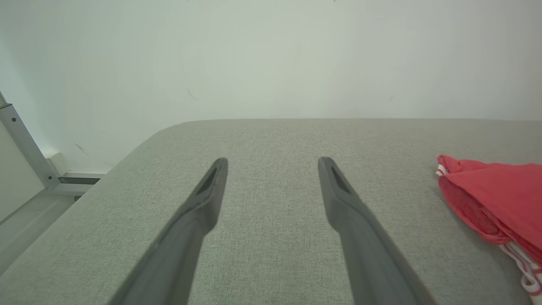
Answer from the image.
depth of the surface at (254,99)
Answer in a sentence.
The picture puts the surface at (254,99) at a depth of 0.666 meters.
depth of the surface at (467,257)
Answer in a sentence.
The picture puts the surface at (467,257) at a depth of 0.200 meters.
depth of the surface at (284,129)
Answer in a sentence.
The picture puts the surface at (284,129) at a depth of 0.447 meters.
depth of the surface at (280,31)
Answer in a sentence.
The picture puts the surface at (280,31) at a depth of 0.578 meters.
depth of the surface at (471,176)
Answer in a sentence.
The picture puts the surface at (471,176) at a depth of 0.253 meters.
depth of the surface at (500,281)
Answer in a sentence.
The picture puts the surface at (500,281) at a depth of 0.182 meters.
